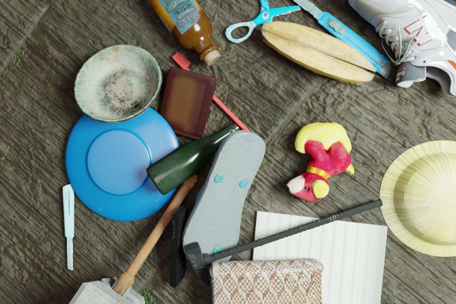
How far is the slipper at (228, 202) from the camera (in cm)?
63.7
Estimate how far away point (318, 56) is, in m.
0.612
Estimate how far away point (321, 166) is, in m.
0.597
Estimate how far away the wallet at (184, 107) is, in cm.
68.6
